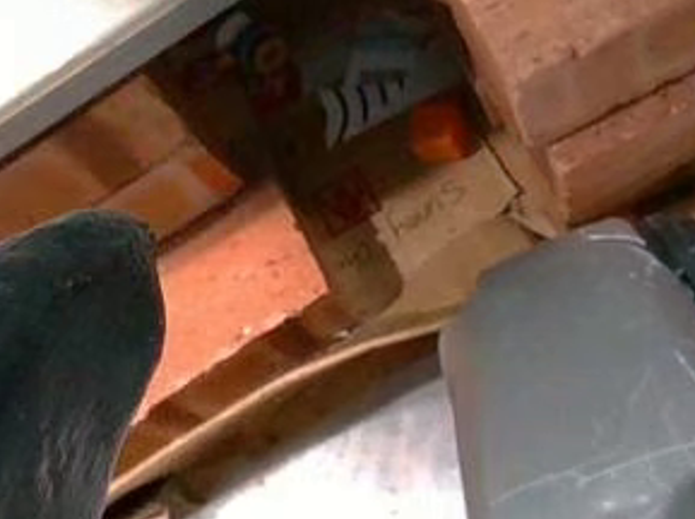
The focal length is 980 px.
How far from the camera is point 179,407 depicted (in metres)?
0.575

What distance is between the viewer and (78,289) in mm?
81

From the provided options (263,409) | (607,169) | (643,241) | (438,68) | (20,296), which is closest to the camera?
(20,296)

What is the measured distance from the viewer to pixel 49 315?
0.076 m

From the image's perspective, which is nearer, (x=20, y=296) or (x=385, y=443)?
(x=20, y=296)

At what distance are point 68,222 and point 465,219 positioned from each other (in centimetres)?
53.5

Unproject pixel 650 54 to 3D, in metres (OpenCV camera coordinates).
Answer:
(0.139, -0.094, 0.436)

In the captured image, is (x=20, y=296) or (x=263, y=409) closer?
(x=20, y=296)

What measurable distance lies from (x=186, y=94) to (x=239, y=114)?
0.110 meters

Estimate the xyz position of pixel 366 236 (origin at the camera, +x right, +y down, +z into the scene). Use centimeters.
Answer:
(1.3, -1.5, 63.4)

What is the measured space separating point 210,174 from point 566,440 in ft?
1.416

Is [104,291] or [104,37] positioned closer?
[104,291]

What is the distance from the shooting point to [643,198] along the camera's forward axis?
1.747 ft

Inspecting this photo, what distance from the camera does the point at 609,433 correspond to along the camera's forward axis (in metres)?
0.164

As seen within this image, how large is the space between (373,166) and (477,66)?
16.4 cm

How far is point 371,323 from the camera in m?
0.598

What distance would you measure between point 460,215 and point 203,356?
182 mm

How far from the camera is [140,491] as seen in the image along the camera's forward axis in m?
0.595

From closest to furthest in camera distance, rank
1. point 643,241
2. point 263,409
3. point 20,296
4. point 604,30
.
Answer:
1. point 20,296
2. point 643,241
3. point 604,30
4. point 263,409

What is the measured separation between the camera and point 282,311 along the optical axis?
22.16 inches

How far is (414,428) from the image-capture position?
586mm

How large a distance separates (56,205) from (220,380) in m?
0.135

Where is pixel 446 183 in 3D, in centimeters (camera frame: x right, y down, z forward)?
(6.4, -4.9, 63.0)
